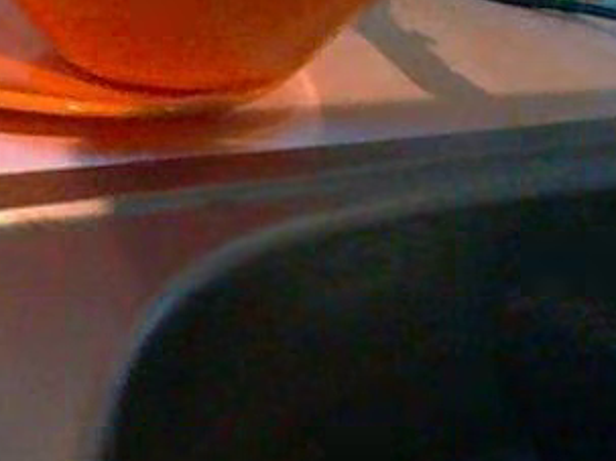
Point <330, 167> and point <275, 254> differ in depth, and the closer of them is point <275, 254>.
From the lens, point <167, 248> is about 0.204 m away.
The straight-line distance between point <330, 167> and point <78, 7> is 0.092 m.
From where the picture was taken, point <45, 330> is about 0.167 m away.
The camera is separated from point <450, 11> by 0.469 m.
